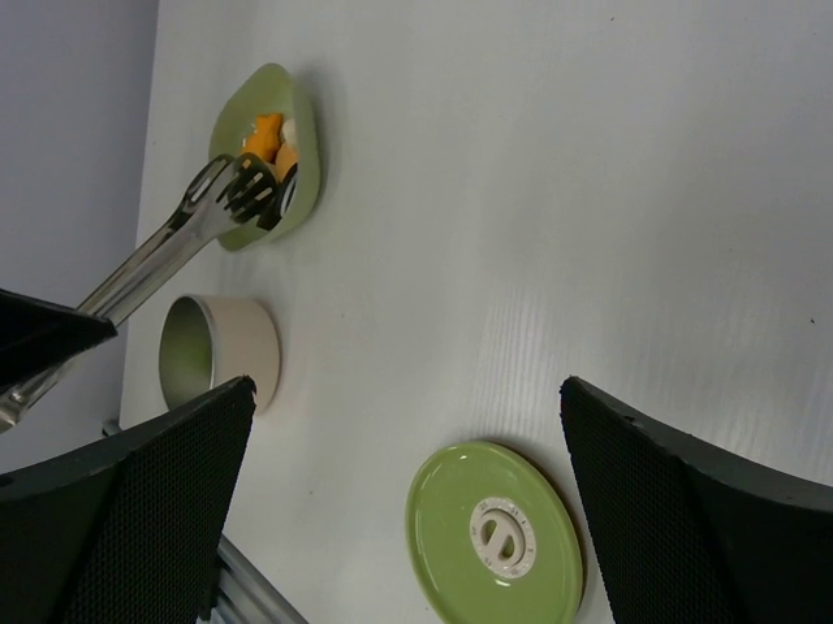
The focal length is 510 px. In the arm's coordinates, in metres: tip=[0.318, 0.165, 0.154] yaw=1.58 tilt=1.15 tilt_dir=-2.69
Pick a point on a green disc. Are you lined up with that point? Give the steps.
Green disc: pixel (492, 542)
Where the gripper would land if lowered straight down: (602, 378)
Offset right in the picture ≈ -0.060 m
Offset up in the picture ≈ -0.092 m
Picture right, in the arm's axes = (cos(yaw), sin(yaw)) = (cos(1.58), sin(1.58)) = (-0.009, 1.000)
Picture up, in the arm's axes = (-sin(yaw), cos(yaw)) = (-1.000, -0.009)
Move = offset right * picture right + offset up * picture up = -0.060 * (-0.009, 1.000) + (-0.092) * (-1.000, -0.009) = (0.093, -0.059) m
Target = tip + move = (0.318, 0.165) + (0.093, -0.059) = (0.411, 0.106) m
Length of the move = sqrt(0.093^2 + (-0.059)^2) = 0.110 m
Lined up (within 0.02 m)? 0.110 >= 0.02, so no
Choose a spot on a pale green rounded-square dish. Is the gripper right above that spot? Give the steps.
Pale green rounded-square dish: pixel (270, 90)
Where the gripper would land if lowered straight down: (602, 378)
Offset right in the picture ≈ -0.270 m
Offset up in the picture ≈ 0.239 m
Picture right, in the arm's axes = (cos(yaw), sin(yaw)) = (cos(1.58), sin(1.58)) = (-0.009, 1.000)
Picture up, in the arm's axes = (-sin(yaw), cos(yaw)) = (-1.000, -0.009)
Move = offset right * picture right + offset up * picture up = -0.270 * (-0.009, 1.000) + 0.239 * (-1.000, -0.009) = (-0.237, -0.272) m
Target = tip + move = (0.318, 0.165) + (-0.237, -0.272) = (0.081, -0.107) m
Length of the move = sqrt((-0.237)^2 + (-0.272)^2) = 0.361 m
Lined up (within 0.02 m)? 0.361 >= 0.02, so no
